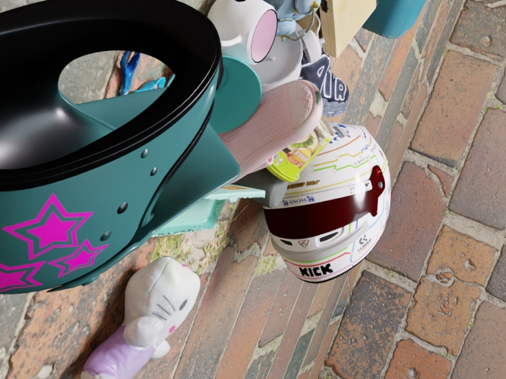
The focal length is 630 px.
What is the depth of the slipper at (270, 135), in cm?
83.7
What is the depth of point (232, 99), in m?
0.775
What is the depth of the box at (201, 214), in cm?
85.3
